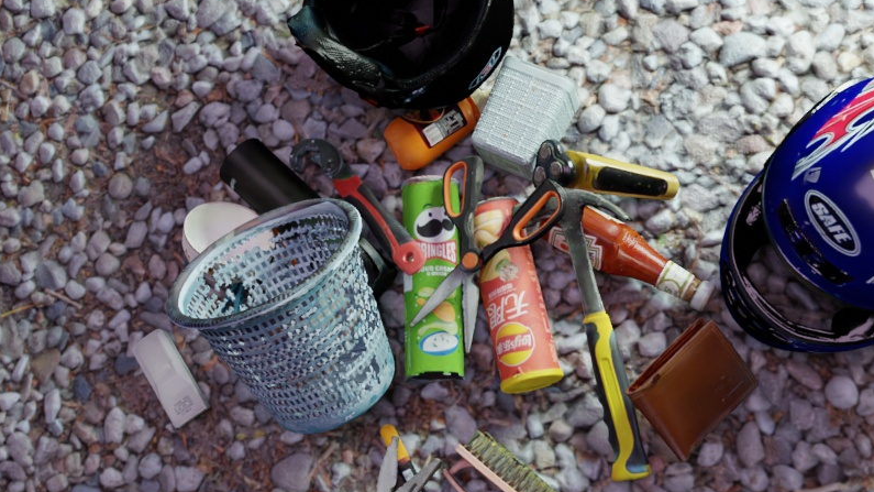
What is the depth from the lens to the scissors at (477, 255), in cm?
111.6
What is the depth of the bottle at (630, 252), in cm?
113.6
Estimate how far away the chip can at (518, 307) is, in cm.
114.8
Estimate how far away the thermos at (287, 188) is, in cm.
120.5
